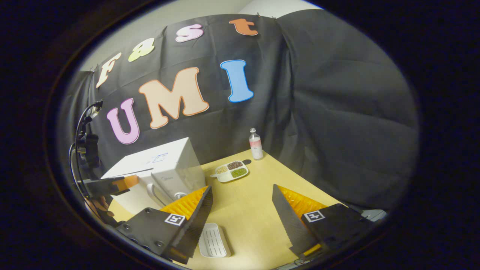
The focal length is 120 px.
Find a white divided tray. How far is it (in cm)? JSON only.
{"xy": [230, 171], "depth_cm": 55.1}
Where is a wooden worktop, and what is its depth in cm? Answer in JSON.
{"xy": [247, 210], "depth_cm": 32.5}
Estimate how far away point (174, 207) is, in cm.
8.3
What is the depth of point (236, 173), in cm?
52.6
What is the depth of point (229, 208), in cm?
34.5
